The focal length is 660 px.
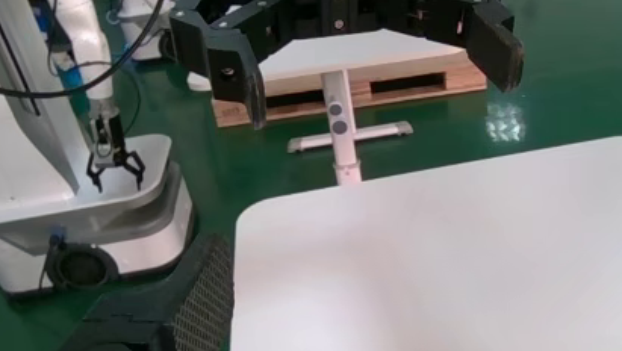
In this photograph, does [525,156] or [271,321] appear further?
[525,156]

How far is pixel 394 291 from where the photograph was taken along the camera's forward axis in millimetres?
680

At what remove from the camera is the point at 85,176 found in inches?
49.96

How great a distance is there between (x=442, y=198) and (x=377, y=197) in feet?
0.272

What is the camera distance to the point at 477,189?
83.3 centimetres

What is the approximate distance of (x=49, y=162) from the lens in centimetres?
120.4

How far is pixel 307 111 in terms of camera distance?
8.704 ft

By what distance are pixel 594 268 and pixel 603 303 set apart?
0.184 ft

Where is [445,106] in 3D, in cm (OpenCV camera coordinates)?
(48.1, -24.4, 232.4)

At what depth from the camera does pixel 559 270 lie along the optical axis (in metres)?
0.680

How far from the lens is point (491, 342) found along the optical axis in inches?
23.70

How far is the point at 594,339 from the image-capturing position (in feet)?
1.931

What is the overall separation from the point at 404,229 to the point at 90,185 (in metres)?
0.711

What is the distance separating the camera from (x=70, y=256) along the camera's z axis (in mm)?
1297

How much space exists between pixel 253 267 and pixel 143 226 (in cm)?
63.0

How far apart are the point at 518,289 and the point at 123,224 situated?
2.830 ft

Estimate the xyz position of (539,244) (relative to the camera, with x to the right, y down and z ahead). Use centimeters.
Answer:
(26.0, 7.8, 72.1)

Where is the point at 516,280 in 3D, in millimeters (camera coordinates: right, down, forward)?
(218, 111, 674)

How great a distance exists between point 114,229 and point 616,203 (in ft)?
3.022
